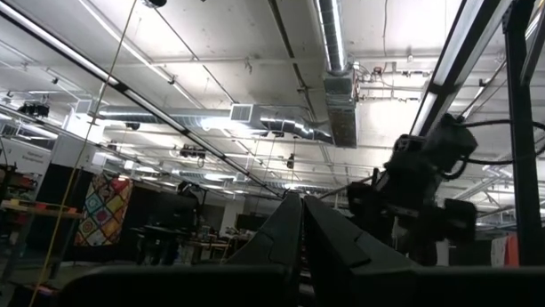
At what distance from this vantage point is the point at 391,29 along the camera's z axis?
2.579 metres

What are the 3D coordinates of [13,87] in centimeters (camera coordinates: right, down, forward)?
(-446.4, -113.6, 500.2)

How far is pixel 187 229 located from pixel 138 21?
2804mm

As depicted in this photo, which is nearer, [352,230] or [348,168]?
[352,230]

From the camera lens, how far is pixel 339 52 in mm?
2585

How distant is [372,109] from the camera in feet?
12.114

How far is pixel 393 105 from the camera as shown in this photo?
3523mm

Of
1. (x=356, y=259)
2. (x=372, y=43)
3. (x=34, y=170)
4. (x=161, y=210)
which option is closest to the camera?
(x=356, y=259)

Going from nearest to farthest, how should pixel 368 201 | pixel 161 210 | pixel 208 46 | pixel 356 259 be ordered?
pixel 356 259
pixel 368 201
pixel 208 46
pixel 161 210

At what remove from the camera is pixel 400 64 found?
2937 millimetres

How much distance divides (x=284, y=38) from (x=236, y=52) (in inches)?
25.54

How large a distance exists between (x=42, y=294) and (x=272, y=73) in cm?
313.6

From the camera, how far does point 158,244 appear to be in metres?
4.207

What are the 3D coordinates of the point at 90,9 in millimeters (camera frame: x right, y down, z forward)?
(-1877, -1484, 2981)

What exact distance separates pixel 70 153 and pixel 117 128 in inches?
35.77

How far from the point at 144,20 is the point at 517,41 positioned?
3.345 m

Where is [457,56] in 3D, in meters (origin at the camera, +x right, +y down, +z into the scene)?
(1.125, -0.589, 1.726)

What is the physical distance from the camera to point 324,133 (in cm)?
409.8

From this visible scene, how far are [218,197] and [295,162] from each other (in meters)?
1.657

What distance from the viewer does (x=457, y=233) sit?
1.256 feet

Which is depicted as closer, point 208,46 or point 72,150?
point 208,46

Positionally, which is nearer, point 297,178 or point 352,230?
point 352,230

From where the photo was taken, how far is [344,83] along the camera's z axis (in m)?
2.915
